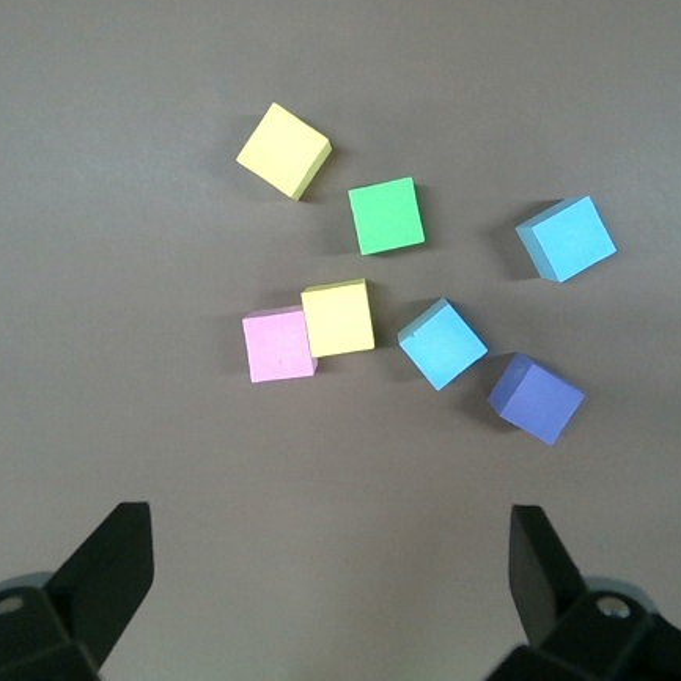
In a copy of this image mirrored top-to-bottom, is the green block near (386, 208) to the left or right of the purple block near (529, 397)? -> left
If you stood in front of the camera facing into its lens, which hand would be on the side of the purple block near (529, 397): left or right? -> left
